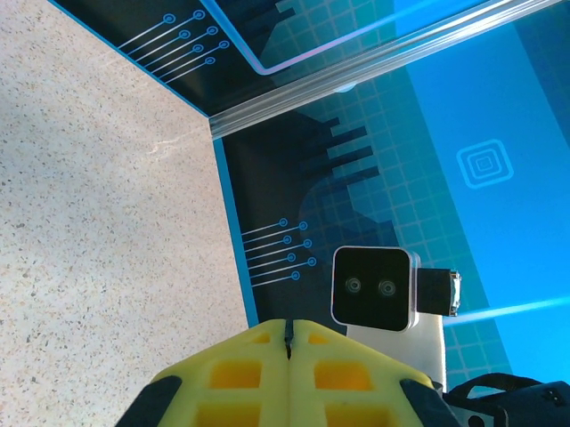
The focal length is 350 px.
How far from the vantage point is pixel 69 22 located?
43.1 centimetres

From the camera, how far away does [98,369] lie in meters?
0.33

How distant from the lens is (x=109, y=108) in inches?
17.94

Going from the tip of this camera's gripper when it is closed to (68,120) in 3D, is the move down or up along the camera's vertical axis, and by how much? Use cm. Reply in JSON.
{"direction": "up", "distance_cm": 13.8}

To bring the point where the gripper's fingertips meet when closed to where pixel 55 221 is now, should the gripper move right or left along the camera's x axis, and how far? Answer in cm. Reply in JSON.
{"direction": "left", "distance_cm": 22.4}

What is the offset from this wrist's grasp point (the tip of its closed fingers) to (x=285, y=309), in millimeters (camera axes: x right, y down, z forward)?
(0, 158, 602)

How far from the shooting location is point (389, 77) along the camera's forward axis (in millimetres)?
690

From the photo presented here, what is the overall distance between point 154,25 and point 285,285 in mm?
506

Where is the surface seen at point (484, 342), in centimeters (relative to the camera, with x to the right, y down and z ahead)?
(32.7, 21.2, 56.4)

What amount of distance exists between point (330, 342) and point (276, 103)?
0.72 metres

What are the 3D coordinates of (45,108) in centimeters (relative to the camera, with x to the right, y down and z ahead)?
(-25.1, -10.9, 36.0)

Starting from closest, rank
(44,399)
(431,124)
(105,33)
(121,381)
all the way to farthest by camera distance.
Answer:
(44,399) → (121,381) → (105,33) → (431,124)

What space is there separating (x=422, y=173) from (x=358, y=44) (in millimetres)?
275

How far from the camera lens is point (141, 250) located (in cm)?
43.3

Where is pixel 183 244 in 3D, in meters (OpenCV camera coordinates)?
(-0.152, 0.047, 0.523)

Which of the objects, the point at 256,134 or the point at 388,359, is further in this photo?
the point at 256,134

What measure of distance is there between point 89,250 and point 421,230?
1.723ft

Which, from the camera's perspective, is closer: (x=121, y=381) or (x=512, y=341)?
(x=121, y=381)

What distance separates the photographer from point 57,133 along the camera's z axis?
1.198ft

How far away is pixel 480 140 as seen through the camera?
2.011 ft

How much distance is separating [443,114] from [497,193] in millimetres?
173

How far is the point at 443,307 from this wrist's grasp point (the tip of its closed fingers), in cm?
11.1

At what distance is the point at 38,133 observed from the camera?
1.127 ft

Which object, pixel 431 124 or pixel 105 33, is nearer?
pixel 105 33

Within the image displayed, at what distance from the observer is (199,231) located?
1.895ft

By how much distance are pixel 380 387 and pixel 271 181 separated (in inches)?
27.54

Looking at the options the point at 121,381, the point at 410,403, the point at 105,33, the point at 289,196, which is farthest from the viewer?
the point at 289,196
